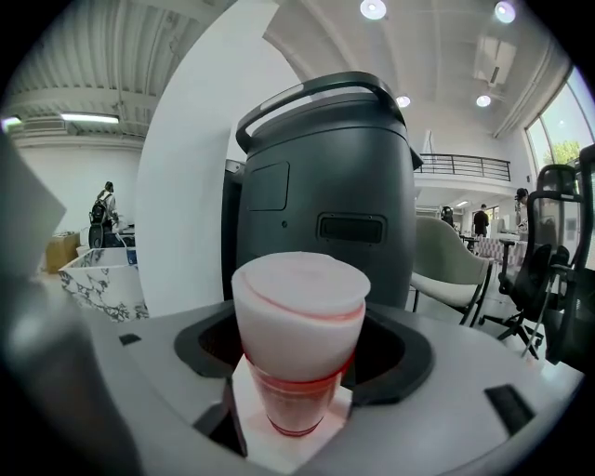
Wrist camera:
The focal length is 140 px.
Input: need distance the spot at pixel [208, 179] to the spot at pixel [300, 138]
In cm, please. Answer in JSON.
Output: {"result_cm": 27.7}
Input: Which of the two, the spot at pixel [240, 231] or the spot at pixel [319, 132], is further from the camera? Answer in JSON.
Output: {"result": "spot at pixel [240, 231]"}
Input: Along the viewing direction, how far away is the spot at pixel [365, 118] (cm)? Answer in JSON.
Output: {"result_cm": 22.5}
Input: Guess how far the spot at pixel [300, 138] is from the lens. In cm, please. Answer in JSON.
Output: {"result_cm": 29.3}
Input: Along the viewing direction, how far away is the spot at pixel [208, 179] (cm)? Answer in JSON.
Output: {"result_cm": 35.0}
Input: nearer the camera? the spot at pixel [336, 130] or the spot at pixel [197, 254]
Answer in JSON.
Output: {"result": "spot at pixel [336, 130]"}
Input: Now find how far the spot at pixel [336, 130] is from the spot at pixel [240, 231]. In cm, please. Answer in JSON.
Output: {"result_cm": 38.3}
